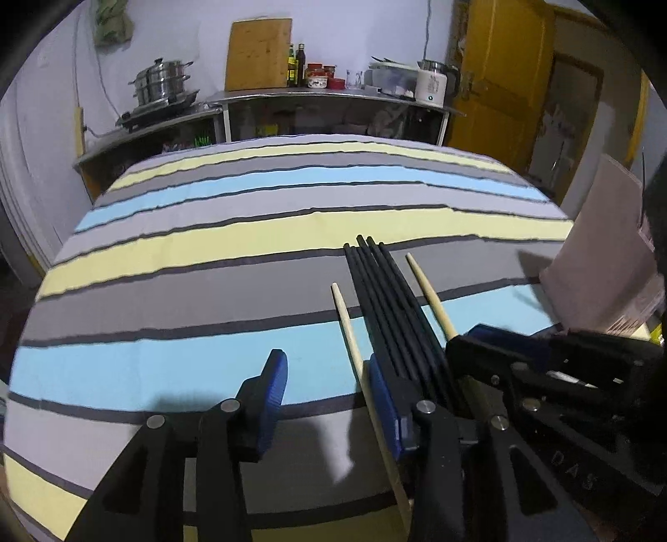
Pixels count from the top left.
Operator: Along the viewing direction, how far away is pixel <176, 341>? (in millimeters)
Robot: 124 mm
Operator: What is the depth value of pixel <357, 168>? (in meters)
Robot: 0.279 m
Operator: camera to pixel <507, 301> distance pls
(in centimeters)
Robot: 15.8 cm
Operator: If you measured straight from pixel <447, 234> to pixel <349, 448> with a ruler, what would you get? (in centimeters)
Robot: 18.3 cm
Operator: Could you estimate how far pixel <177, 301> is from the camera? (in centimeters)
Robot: 14.2 cm
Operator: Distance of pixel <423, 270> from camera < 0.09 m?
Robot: no
